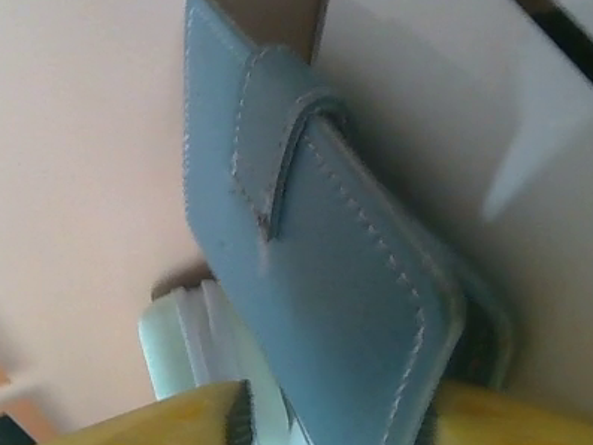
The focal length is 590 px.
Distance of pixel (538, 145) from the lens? Roughly 6.9 cm.
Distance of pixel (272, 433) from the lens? Roughly 22.3 cm.
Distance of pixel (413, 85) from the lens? Roughly 8.9 cm.
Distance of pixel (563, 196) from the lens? Roughly 6.8 cm.
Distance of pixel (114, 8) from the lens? Roughly 12.2 cm.
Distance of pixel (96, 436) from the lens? Roughly 7.3 cm.
